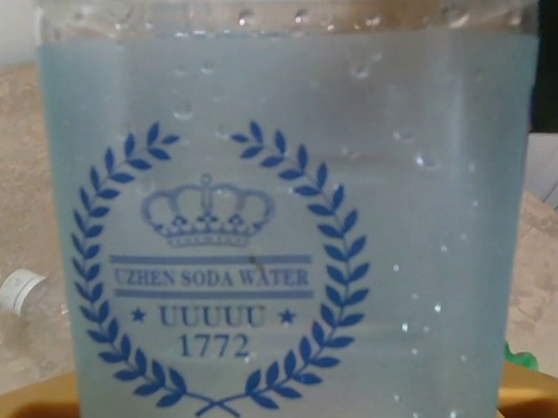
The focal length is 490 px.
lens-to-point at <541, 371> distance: 17.7 inches
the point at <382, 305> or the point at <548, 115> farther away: the point at <548, 115>
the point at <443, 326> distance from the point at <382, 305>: 0.3 inches
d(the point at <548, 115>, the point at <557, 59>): 0.6 inches
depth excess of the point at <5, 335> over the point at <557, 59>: 9.3 inches
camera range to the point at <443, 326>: 2.0 inches
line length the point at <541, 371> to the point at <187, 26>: 19.8 inches
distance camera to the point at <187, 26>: 1.9 inches
